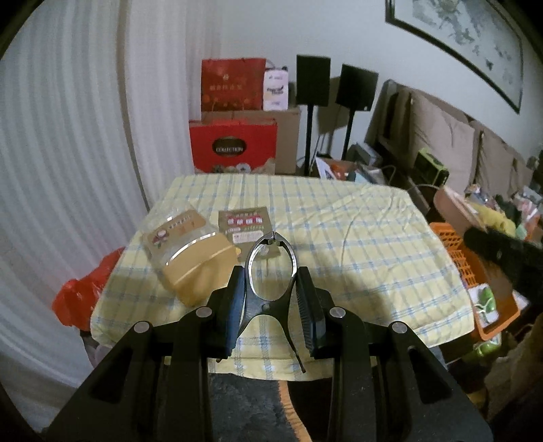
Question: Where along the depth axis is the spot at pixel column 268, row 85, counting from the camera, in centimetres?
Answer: 65.6 cm

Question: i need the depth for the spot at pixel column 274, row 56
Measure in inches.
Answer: 32.6 in

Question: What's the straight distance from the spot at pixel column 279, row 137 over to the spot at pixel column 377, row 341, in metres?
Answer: 0.767 m

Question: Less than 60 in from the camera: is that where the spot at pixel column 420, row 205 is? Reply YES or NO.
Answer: YES

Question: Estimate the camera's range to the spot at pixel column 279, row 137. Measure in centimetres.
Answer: 74.4 cm

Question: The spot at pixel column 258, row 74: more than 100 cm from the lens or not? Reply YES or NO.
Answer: NO

